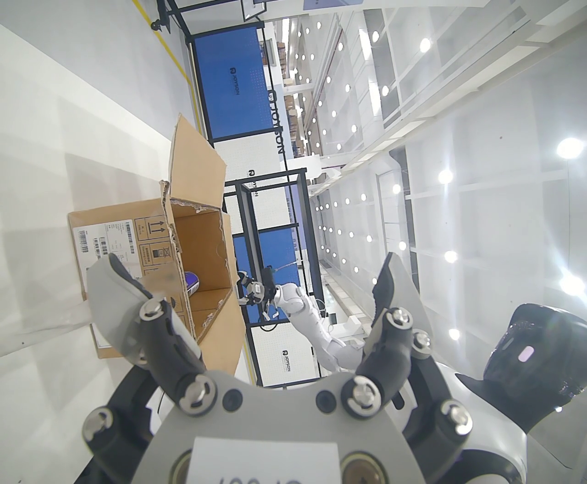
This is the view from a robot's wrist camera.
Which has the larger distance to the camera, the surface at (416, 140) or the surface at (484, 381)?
the surface at (416, 140)
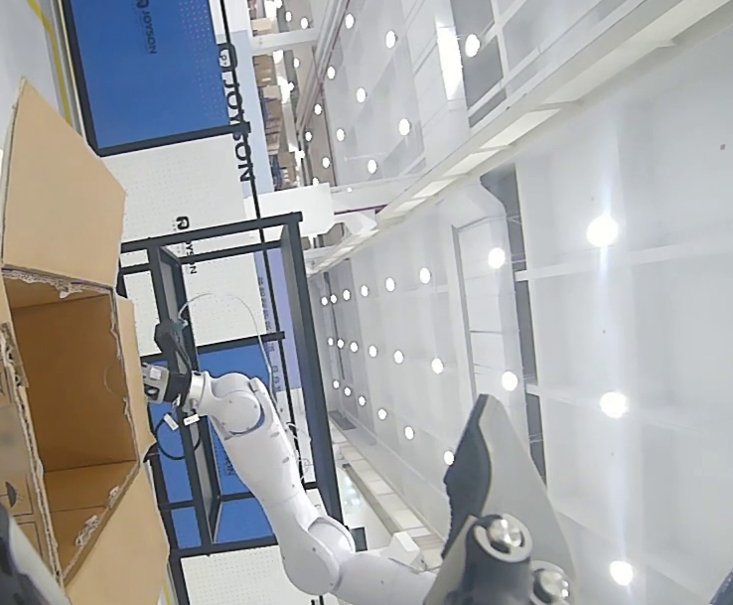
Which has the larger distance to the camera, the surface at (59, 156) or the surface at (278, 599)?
the surface at (278, 599)
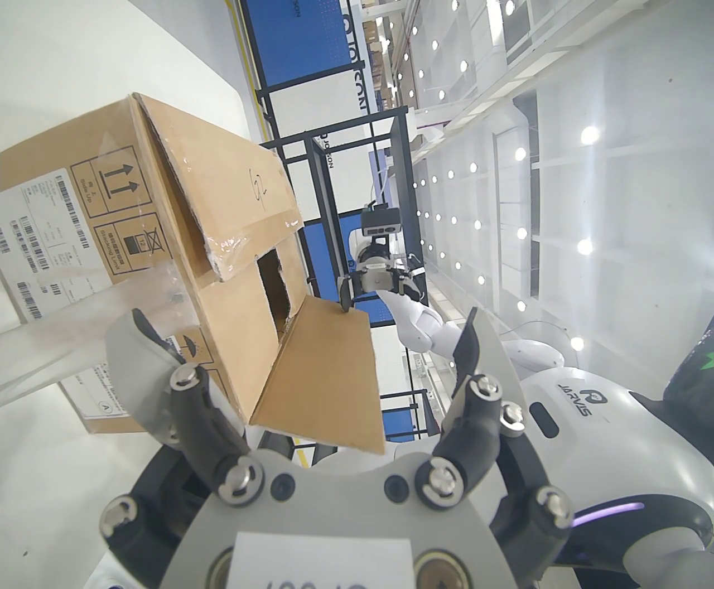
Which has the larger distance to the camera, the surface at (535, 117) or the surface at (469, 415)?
the surface at (535, 117)
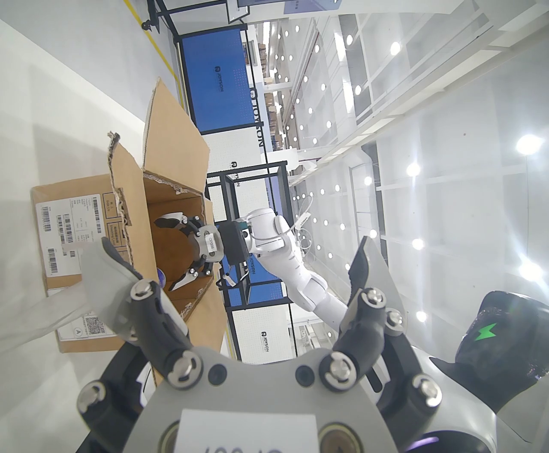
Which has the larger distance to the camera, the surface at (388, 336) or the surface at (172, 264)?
the surface at (172, 264)
